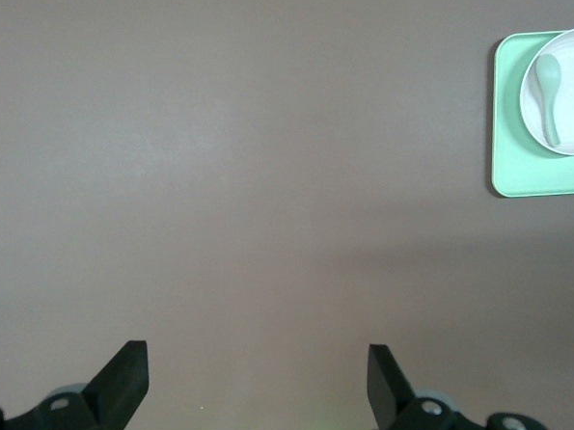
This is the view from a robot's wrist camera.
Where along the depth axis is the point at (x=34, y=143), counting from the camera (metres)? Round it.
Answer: 0.64
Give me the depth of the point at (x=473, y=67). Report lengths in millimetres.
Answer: 629
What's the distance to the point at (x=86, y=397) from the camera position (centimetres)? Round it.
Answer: 11
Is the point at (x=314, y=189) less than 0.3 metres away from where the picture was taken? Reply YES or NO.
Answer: NO
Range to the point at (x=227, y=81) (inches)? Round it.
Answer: 25
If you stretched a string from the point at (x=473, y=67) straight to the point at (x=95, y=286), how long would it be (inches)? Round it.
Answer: 30
